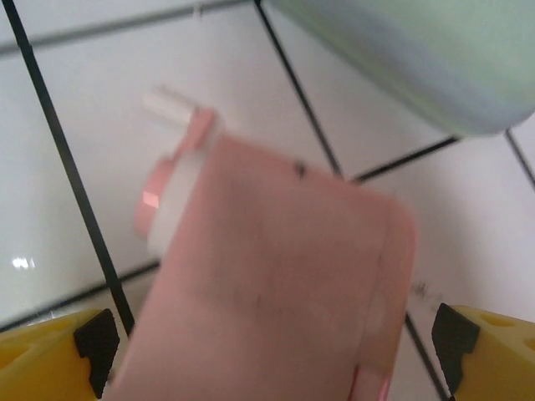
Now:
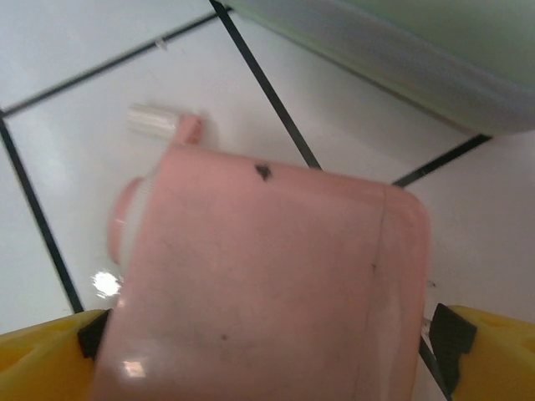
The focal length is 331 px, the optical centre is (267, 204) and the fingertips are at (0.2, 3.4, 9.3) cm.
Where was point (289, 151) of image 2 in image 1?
[310, 141]
